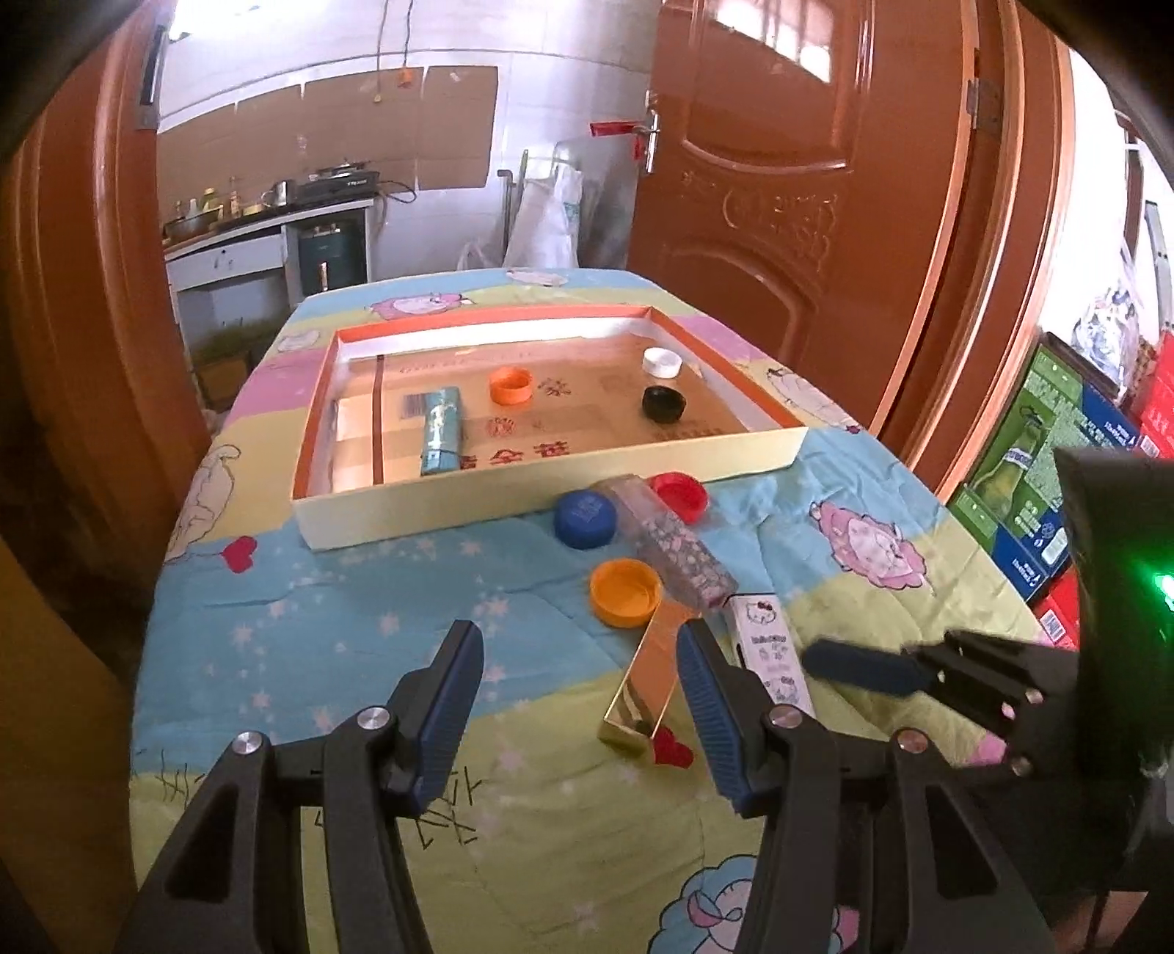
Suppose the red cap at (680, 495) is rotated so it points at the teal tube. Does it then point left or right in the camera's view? left
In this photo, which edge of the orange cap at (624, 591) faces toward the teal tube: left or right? left
